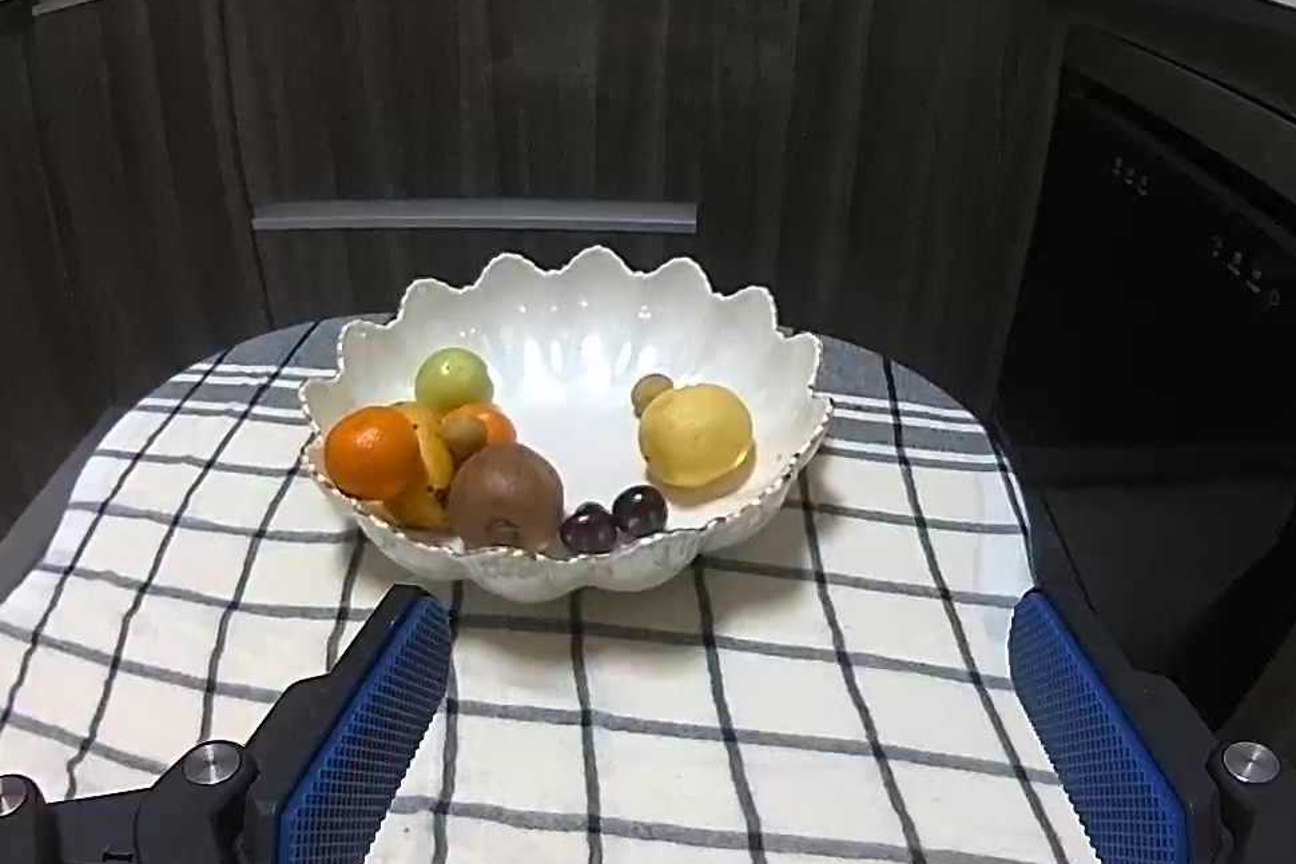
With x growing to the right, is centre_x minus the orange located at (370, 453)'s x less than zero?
no
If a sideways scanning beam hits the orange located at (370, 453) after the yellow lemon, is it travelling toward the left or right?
left
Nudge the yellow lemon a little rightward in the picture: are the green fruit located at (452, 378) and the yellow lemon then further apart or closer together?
further apart
